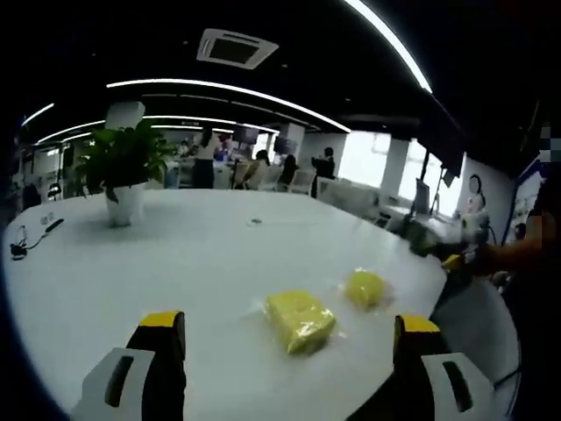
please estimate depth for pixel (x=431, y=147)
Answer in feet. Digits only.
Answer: 2.3
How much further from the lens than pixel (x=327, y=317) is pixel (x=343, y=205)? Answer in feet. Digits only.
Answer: 3.5
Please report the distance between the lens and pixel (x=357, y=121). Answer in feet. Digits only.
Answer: 14.6
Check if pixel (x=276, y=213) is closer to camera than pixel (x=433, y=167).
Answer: yes
